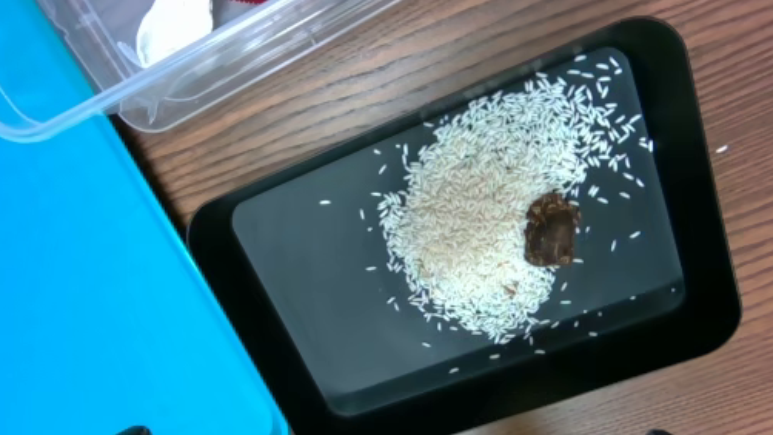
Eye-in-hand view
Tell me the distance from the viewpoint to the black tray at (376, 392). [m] roughly 0.349m
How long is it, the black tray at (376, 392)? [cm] roughly 28.3cm
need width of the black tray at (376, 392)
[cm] roughly 19.3cm
